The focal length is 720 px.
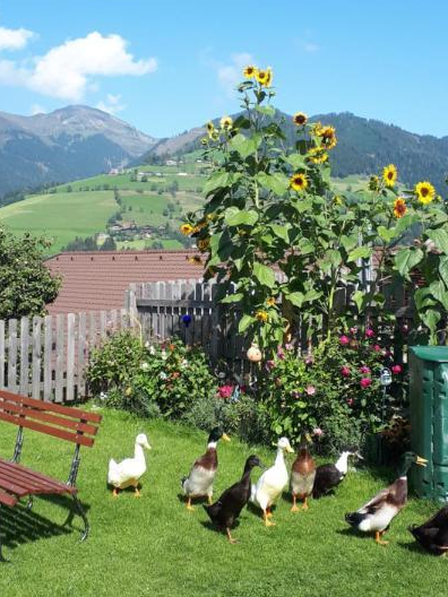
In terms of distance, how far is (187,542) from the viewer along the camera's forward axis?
18.1 ft

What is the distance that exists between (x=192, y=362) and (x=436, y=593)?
5.02 metres

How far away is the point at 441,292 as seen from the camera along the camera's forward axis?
669 centimetres

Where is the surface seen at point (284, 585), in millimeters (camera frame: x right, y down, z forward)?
(397, 1875, 4787)

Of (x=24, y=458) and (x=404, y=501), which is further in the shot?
(x=24, y=458)

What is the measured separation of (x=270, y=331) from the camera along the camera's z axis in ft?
26.3

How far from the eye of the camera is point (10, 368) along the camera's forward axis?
32.0ft

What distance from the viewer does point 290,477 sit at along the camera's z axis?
254 inches

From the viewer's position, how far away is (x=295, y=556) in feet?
17.1

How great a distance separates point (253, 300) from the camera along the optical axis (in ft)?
26.5

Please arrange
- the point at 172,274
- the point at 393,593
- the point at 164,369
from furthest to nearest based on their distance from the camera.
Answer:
the point at 172,274 > the point at 164,369 > the point at 393,593

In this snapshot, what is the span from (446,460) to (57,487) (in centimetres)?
307

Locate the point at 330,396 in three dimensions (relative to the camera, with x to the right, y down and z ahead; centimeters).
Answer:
(109, 99, 735)

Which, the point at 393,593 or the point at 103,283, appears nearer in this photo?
the point at 393,593

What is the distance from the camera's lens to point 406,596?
4.56m

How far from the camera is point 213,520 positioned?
572cm

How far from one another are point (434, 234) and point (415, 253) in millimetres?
253

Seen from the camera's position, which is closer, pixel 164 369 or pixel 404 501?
pixel 404 501

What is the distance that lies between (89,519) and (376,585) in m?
2.43

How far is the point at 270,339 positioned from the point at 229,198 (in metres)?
1.64

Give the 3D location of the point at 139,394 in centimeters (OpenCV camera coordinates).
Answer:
(-109, 123, 936)

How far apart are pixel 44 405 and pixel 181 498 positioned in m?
1.50

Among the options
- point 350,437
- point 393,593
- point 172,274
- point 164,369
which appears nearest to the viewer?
point 393,593
